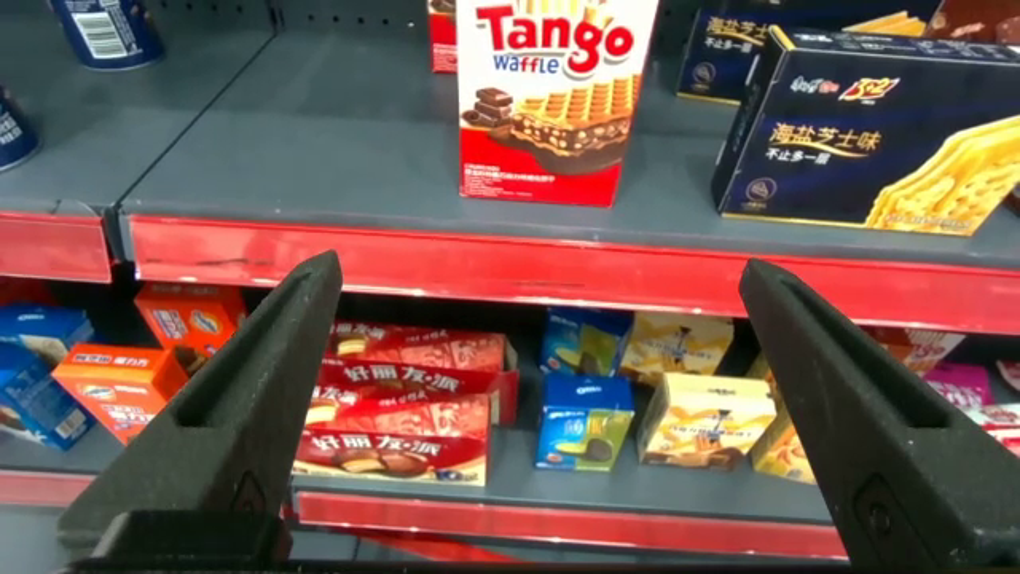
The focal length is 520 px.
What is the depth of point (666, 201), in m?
0.316
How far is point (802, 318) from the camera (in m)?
0.101
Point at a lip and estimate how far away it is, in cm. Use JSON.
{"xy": [558, 263], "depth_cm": 29.0}
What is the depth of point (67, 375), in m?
0.545
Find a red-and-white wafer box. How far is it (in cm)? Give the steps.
Position in the image: (550, 96)
Opposite edges: (459, 103), (636, 103)
Size in the image = 636 − 459 = 177 px
Real size ≈ 8.9 cm
Distance from the camera = focal length × real size / size in the image = 520 × 8.9 / 177 = 26.1 cm
